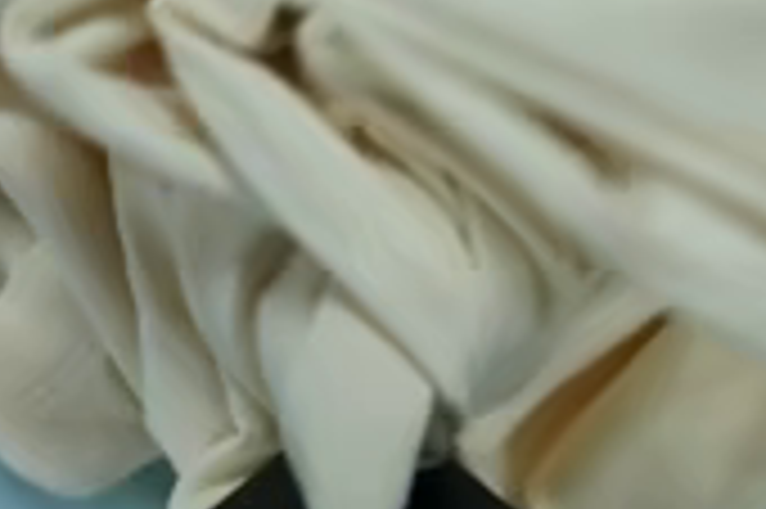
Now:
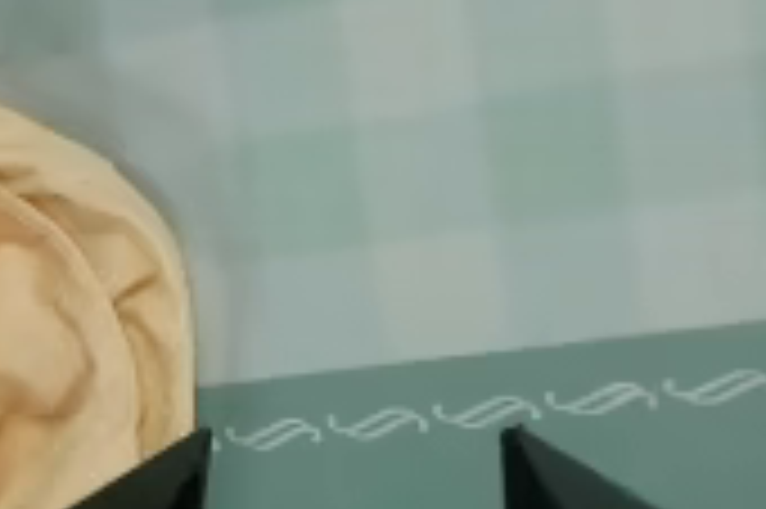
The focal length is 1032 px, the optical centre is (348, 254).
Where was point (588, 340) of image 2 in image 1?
out of view
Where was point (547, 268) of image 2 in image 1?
out of view
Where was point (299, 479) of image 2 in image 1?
out of view
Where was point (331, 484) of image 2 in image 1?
out of view
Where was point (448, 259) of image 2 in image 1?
out of view
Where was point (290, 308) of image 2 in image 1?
out of view
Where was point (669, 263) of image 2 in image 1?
out of view
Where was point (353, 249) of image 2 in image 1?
out of view
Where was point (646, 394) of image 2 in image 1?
out of view
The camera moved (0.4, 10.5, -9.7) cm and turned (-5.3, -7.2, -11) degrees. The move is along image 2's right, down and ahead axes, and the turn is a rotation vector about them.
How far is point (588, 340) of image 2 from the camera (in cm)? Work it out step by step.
Same point in image 1: out of view, so can't triangulate
Depth by eye ≈ 32.5 cm
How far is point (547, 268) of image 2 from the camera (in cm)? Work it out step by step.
Same point in image 1: out of view, so can't triangulate
Depth by eye ≈ 32.7 cm
